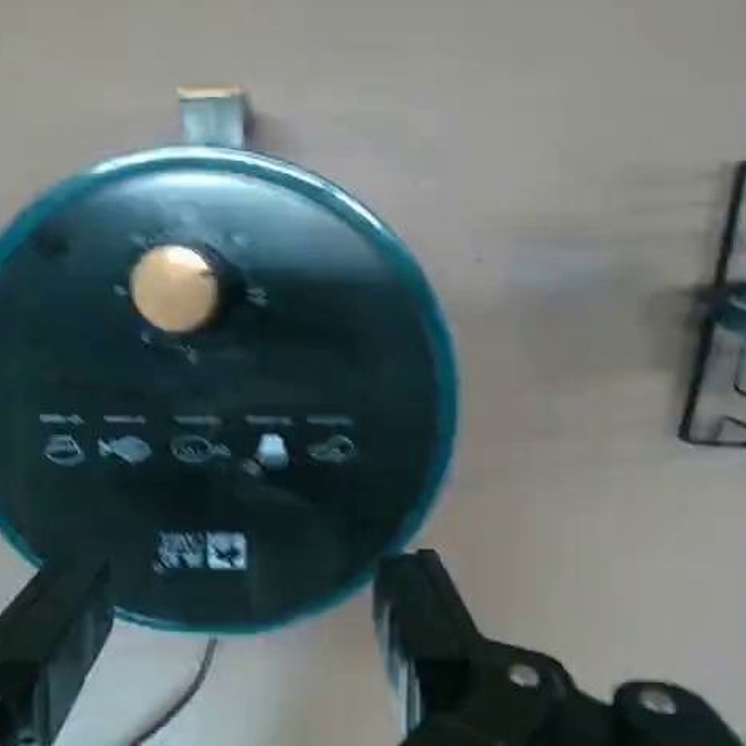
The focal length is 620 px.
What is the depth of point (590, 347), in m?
0.51
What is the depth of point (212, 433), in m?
0.25
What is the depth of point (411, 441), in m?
0.25
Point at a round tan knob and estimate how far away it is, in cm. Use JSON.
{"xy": [174, 283], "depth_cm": 21.7}
